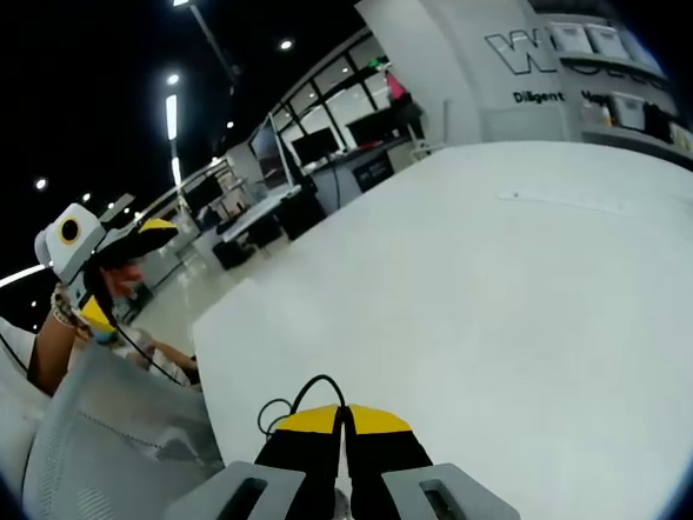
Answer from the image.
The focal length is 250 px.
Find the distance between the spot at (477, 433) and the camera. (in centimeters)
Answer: 12.2 centimeters.
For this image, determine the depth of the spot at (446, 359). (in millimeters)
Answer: 188 millimeters.
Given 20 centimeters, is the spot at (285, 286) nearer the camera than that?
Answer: No.
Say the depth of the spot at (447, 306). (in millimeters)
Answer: 240 millimeters.
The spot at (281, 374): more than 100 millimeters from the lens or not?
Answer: Yes.
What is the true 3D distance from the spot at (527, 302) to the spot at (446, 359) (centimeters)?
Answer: 10.1 centimeters.
